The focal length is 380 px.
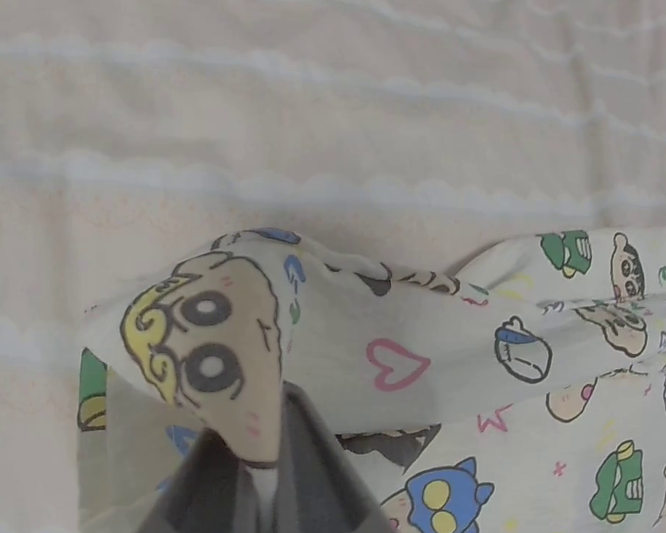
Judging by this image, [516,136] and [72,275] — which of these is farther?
[516,136]

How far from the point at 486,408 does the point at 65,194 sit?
191 millimetres

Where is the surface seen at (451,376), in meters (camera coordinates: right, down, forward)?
(0.043, 0.040, 0.137)

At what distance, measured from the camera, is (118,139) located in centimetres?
15.0

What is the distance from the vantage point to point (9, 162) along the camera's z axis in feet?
0.420

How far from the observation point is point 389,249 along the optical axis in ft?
0.593

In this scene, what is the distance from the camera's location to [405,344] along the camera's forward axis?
133 mm

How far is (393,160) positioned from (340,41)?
90 millimetres

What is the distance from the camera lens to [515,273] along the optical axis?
0.173 meters

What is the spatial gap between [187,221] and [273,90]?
0.087 m

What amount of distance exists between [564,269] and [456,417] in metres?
0.098

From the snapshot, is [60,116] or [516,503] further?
[516,503]

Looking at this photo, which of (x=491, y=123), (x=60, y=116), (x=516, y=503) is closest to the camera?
(x=60, y=116)

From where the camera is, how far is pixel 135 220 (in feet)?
0.472

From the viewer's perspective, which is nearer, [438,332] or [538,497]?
[438,332]

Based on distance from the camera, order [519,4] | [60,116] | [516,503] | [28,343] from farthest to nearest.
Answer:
[519,4] > [516,503] > [60,116] > [28,343]

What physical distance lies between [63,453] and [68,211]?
0.316ft

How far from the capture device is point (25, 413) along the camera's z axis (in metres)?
0.111

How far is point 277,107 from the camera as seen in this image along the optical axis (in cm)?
18.3

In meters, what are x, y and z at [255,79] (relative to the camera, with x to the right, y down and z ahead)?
(-0.040, -0.099, 0.184)

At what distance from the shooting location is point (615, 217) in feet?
0.825

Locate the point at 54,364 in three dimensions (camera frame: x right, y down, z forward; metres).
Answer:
(-0.100, 0.041, 0.119)

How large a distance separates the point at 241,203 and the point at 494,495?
0.174m
